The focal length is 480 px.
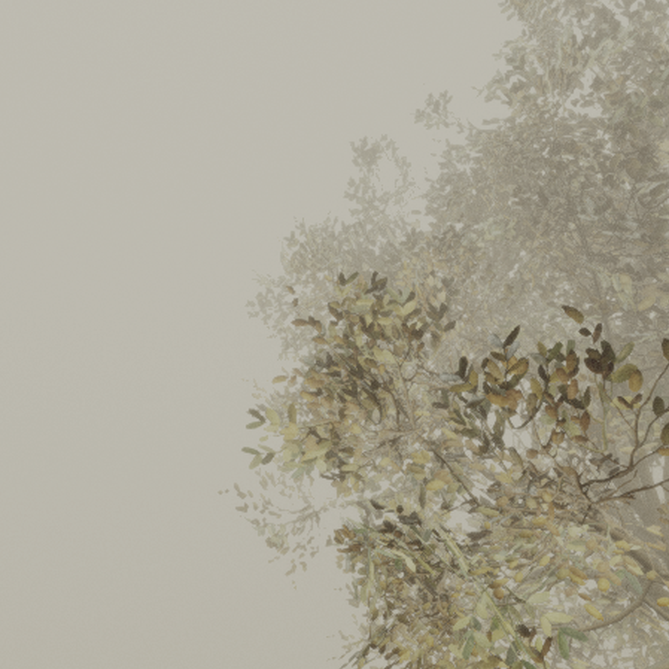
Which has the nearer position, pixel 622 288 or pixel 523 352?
pixel 622 288

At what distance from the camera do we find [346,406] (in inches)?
153

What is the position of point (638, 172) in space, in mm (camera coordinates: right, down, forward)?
(3283, -1809, 5273)

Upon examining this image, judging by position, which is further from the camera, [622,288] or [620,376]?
[622,288]

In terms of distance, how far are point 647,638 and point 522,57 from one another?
8.49 metres

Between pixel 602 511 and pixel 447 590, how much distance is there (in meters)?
1.48

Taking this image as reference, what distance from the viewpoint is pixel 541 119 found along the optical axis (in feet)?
18.4

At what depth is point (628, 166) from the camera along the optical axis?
529 cm

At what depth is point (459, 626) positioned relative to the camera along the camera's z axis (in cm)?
323

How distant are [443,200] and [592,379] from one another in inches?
159

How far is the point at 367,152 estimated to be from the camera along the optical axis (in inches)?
335

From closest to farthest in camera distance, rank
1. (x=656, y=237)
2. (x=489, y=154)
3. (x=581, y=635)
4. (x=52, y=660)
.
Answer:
(x=581, y=635)
(x=656, y=237)
(x=489, y=154)
(x=52, y=660)

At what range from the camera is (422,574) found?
12.7 feet

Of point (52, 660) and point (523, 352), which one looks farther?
point (52, 660)

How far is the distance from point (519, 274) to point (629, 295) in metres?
1.77

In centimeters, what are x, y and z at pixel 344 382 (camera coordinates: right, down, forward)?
(7, 36, 402)

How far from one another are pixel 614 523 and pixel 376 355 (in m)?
1.78

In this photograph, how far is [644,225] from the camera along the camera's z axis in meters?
5.32

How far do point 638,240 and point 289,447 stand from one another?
4.88m

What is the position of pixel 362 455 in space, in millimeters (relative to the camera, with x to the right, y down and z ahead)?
(202, 915, 3914)

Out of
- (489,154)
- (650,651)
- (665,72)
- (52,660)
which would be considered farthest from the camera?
(52,660)
